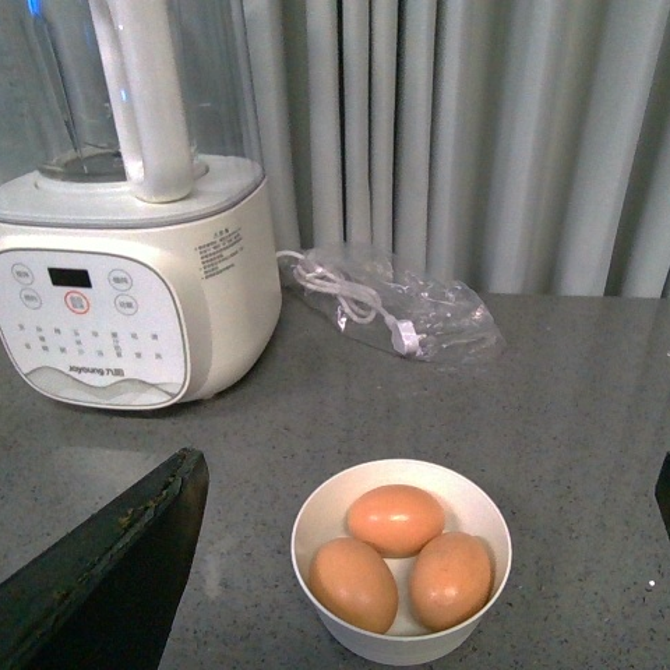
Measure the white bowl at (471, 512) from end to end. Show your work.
Physical size ≈ 11.6 cm
Edges: (326, 482), (473, 629)
Size in pixels = √((473 − 326)² + (629 − 482)²) = 208 px
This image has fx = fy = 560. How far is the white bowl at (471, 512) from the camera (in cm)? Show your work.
Distance from the camera = focal length × physical size ÷ size in pixels = 560 × 11.6 ÷ 208 = 31.2 cm
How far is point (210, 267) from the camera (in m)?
0.398
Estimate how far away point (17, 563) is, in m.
0.338
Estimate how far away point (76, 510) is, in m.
0.374
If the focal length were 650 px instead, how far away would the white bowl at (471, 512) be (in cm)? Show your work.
Distance from the camera = focal length × physical size ÷ size in pixels = 650 × 11.6 ÷ 208 = 36.2 cm
